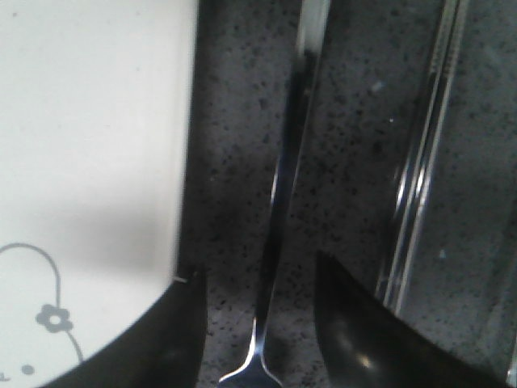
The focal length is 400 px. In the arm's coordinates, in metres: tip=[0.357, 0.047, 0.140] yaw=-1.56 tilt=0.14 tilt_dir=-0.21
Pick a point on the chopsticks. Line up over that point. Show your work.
Chopsticks: at (424, 161)
Where the gripper would land: (263, 259)
Offset right in the picture ≈ 0.056 m
Offset up in the picture ≈ 0.032 m
Picture right, in the arm's axes = (cos(yaw), sin(yaw)) = (cos(-1.56), sin(-1.56)) = (0.011, -1.000)
Picture up, in the arm's axes = (-sin(yaw), cos(yaw)) = (1.000, 0.011)
Move = offset right × picture right + offset up × picture up = 0.056 × (0.011, -1.000) + 0.032 × (1.000, 0.011) = (0.033, -0.056) m
Goal = tip + move = (0.357, 0.047) + (0.033, -0.056) = (0.390, -0.009) m
Distance to move = √(0.033² + (-0.056)²) = 0.065 m
Lined up before moving (within 0.02 m)? 0.065 ≥ 0.02, so no
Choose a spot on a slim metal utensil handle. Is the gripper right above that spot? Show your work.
Slim metal utensil handle: at (287, 170)
Where the gripper would land: (263, 259)
Offset right in the picture ≈ 0.009 m
Offset up in the picture ≈ 0.032 m
Picture right, in the arm's axes = (cos(yaw), sin(yaw)) = (cos(-1.56), sin(-1.56)) = (0.011, -1.000)
Picture up, in the arm's axes = (-sin(yaw), cos(yaw)) = (1.000, 0.011)
Move = offset right × picture right + offset up × picture up = 0.009 × (0.011, -1.000) + 0.032 × (1.000, 0.011) = (0.032, -0.009) m
Goal = tip + move = (0.357, 0.047) + (0.032, -0.009) = (0.389, 0.038) m
Distance to move = √(0.032² + (-0.009)²) = 0.033 m
Lined up (within 0.02 m)? 0.033 ≥ 0.02, so no
